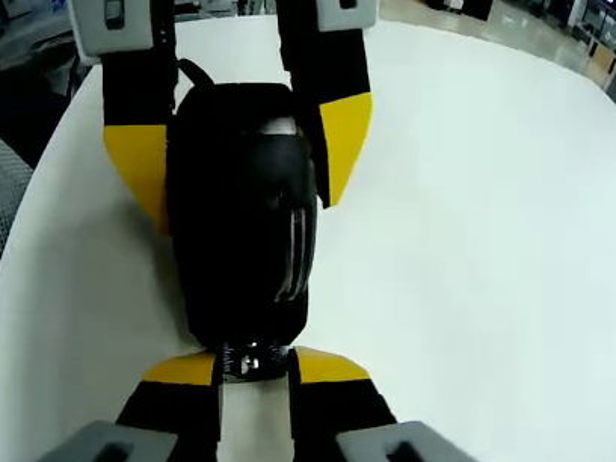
The distance from the spot at x=58, y=337 to the case at x=240, y=219 is 12.0 centimetres.
Between the case at x=240, y=219 and the spot at x=58, y=337, the one that comes first in depth is the case at x=240, y=219.
The depth of the spot at x=329, y=151 is 11.1 centimetres.
The spot at x=434, y=5 sits 339.0 centimetres from the camera.
The depth at the spot at x=390, y=405 is 12.4 centimetres.
The camera's distance to the spot at x=123, y=219 comes out to 16.0 centimetres.
The spot at x=120, y=20 and the spot at x=512, y=221 differ in depth, and the closer of them is the spot at x=120, y=20.
